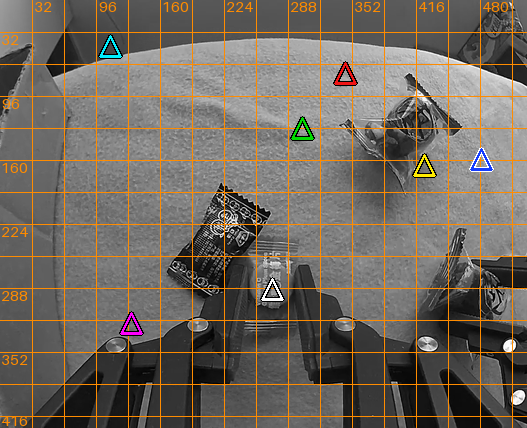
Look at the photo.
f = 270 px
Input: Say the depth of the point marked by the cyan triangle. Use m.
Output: 0.472m
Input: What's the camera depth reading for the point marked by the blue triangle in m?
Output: 0.168m
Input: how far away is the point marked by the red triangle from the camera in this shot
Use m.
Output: 0.179m
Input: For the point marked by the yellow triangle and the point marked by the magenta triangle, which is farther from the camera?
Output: the point marked by the yellow triangle
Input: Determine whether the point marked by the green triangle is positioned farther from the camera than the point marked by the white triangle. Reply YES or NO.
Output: YES
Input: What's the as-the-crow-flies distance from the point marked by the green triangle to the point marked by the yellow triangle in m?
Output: 0.089m
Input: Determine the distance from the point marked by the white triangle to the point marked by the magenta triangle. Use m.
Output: 0.070m
